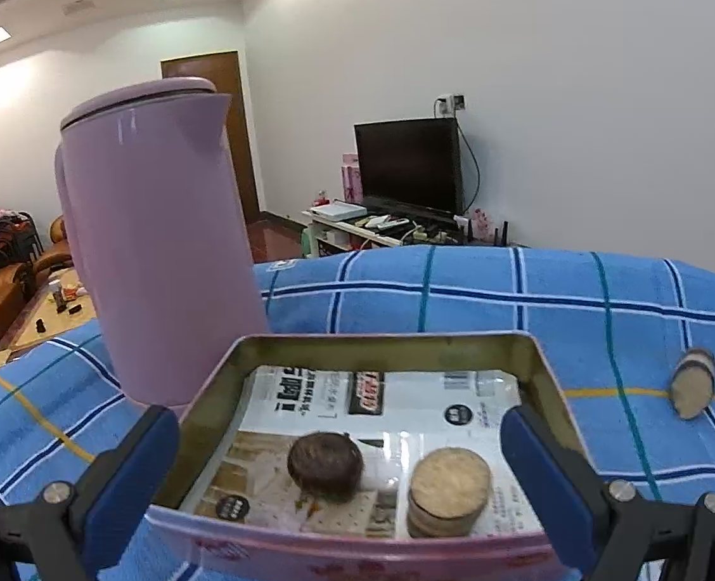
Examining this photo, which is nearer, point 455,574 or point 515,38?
point 455,574

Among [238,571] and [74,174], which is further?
[74,174]

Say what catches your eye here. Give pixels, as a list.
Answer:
- tin (553, 371)

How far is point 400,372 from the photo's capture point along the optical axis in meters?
0.265

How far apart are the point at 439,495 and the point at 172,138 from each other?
9.27 inches

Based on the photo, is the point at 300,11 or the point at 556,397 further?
the point at 300,11

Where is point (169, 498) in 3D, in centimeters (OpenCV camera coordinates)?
(-9.5, 10.7, 16.1)

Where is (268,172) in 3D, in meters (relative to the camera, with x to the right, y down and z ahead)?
(-0.941, -1.267, 3.942)

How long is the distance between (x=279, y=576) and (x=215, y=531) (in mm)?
38

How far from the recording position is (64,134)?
0.609 feet

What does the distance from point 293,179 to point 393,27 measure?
1867 millimetres

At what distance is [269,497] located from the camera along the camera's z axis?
186 millimetres

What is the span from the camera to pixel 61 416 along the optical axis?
0.764 feet

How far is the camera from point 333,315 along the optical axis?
335 mm

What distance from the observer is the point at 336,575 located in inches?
5.00

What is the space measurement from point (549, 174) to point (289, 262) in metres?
1.333

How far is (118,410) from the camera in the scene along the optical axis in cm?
25.8

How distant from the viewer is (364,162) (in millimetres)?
2157
